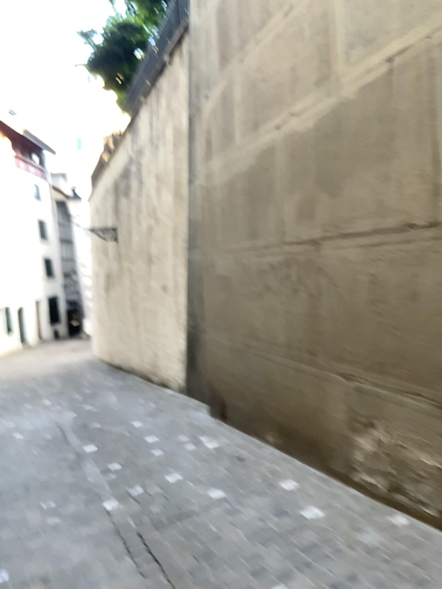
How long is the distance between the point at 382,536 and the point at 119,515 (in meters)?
1.74

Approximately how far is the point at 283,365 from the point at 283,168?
1.67 meters

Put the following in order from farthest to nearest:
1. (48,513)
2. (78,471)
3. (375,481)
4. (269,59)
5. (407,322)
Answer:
(78,471), (269,59), (48,513), (375,481), (407,322)

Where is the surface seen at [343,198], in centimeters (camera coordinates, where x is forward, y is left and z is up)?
(324, -81, 59)

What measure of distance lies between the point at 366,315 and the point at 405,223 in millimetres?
667

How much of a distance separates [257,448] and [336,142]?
2.74 metres

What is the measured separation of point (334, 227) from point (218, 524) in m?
2.05

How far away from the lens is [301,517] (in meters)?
2.91

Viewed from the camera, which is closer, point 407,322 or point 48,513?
point 407,322

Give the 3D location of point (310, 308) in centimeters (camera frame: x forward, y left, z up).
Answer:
(376, -69, -15)

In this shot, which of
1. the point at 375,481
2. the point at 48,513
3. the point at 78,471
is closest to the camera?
the point at 375,481

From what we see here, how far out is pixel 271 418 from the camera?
456 cm

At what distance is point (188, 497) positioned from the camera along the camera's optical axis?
3.50 metres

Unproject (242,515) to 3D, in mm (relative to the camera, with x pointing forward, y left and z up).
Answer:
(3061, -135, -1413)

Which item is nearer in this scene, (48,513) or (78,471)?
(48,513)

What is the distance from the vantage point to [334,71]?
3.24 m

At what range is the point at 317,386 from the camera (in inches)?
147

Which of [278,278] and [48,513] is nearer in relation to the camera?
[48,513]

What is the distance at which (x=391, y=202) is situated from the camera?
279 cm

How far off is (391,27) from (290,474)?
9.86 ft

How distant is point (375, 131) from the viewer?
2871mm

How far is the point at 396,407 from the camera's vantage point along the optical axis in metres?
2.89

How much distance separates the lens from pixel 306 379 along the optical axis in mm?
3898
